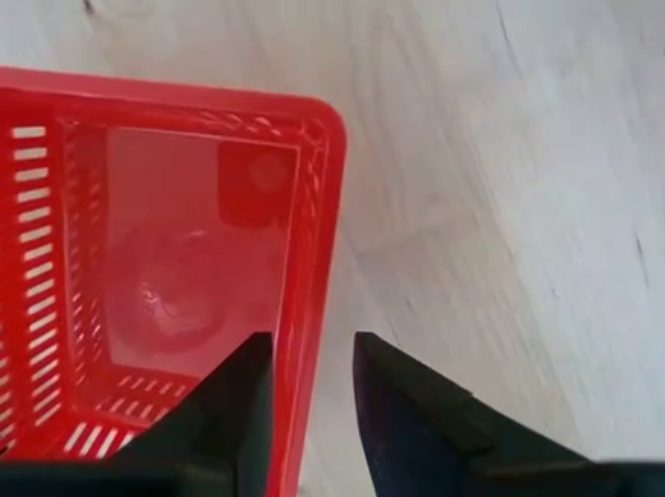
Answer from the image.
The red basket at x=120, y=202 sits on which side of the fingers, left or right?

Left, no doubt.

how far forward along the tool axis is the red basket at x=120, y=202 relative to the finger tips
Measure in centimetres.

Close to 8.2 cm.

